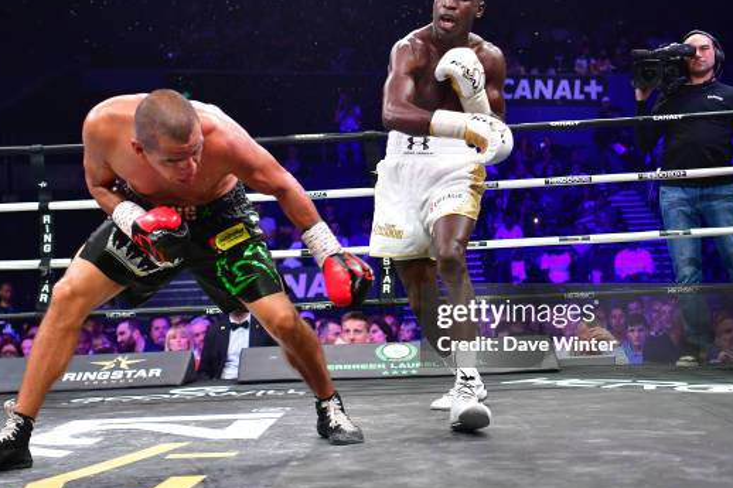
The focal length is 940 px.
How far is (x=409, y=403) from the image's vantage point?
3.22 metres

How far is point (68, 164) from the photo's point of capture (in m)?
9.04

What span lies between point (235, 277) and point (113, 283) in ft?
1.02

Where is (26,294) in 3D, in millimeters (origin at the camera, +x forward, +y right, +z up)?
(7998, -2913, -436)

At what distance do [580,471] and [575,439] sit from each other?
0.42 meters

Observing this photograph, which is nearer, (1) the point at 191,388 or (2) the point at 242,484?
(2) the point at 242,484

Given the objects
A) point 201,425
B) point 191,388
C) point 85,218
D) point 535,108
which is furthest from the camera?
point 535,108

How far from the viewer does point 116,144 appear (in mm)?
2341

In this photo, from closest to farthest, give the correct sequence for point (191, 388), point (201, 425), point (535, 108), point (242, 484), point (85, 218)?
point (242, 484)
point (201, 425)
point (191, 388)
point (85, 218)
point (535, 108)

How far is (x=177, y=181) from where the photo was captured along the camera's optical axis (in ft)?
7.14

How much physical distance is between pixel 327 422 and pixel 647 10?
9.93m

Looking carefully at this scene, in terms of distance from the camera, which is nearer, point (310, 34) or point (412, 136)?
point (412, 136)

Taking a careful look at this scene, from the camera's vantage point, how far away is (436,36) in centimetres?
317

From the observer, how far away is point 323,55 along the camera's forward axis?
1069cm

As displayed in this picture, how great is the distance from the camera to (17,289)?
7996mm

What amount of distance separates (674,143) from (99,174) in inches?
112

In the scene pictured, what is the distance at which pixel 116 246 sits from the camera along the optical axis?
7.75 ft

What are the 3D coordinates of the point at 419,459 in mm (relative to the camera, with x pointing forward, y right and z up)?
(2164, 121, -491)

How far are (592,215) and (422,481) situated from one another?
6758mm

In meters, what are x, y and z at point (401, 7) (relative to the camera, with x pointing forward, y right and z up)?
(10.87, 0.40, 2.73)

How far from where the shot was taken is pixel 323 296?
23.1 feet

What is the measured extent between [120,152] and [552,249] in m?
6.12

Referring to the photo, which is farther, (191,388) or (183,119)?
(191,388)
